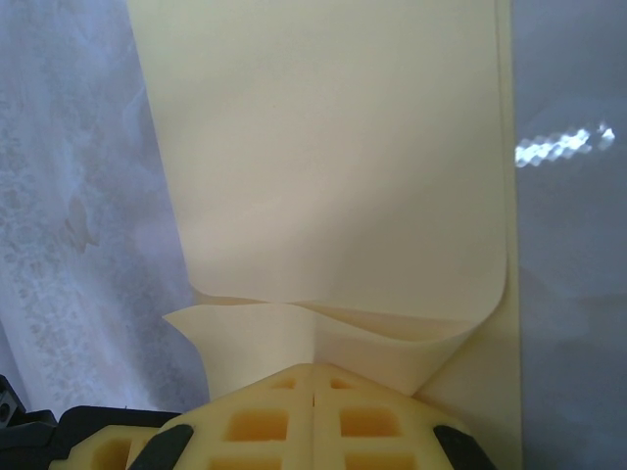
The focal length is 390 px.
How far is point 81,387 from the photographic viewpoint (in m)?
0.288

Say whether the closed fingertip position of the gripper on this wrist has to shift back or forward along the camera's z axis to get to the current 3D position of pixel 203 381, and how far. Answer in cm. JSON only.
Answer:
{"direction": "forward", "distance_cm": 4.6}

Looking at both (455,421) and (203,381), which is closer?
(455,421)

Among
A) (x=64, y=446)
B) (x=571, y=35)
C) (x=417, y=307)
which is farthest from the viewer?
(x=64, y=446)

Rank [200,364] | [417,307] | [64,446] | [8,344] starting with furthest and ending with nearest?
[8,344] > [200,364] > [64,446] > [417,307]

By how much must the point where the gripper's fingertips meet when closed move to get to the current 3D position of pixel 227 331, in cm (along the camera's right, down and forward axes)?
(-2.6, -0.8, 2.2)

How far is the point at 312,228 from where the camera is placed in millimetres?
81

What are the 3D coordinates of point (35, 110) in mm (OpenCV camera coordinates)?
(-138, -64, 189)

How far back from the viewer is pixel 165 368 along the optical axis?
16.2 cm

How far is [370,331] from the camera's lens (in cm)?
7.7

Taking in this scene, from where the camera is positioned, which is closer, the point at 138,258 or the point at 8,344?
the point at 138,258

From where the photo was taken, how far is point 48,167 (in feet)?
0.658

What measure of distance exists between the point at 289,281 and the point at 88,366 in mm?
233

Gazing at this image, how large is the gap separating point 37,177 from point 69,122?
81 millimetres

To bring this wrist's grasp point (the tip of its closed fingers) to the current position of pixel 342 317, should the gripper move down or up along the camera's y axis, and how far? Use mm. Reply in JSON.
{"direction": "up", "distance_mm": 19}

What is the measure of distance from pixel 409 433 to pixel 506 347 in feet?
0.068

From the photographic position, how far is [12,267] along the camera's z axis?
35.9cm

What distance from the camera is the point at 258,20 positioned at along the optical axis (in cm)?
7.7

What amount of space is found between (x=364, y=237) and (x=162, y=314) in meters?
0.106

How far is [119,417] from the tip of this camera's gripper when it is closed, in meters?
0.069

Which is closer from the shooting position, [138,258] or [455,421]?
[455,421]

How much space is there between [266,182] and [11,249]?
35.9cm

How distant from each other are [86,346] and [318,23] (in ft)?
0.825

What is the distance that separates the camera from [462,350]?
0.065 meters

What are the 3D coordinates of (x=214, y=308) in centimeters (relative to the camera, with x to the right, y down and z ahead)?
(-3.0, 2.1, 11.7)

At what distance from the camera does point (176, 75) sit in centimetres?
10.1

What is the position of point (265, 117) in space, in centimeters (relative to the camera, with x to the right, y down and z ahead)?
(-1.0, -2.6, 8.3)
